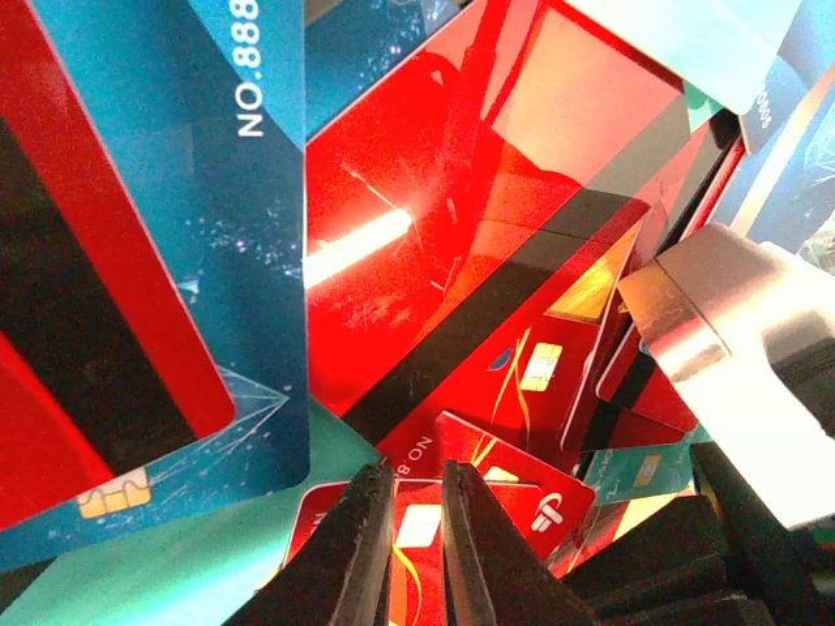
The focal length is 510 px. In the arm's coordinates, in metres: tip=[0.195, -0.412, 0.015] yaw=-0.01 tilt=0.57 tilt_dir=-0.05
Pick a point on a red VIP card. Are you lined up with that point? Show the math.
Red VIP card: at (415, 600)
Going straight down, the gripper lands at: (405, 476)
Error right in the picture ≈ 0.001 m
Error up in the picture ≈ -0.039 m
Picture right, in the arm's axes = (cos(yaw), sin(yaw)) = (cos(-0.01), sin(-0.01)) = (1.000, -0.010)
Picture up, in the arm's axes = (-sin(yaw), cos(yaw)) = (0.010, 1.000)
Move = error right × picture right + error up × picture up = 0.001 × (1.000, -0.010) + (-0.039) × (0.010, 1.000) = (0.001, -0.039) m
Goal = tip + move = (0.195, -0.412) + (0.001, -0.039) = (0.196, -0.451) m
Distance to move = √(0.001² + (-0.039)²) = 0.039 m
Lined up (within 0.02 m)? 0.039 ≥ 0.02, so no
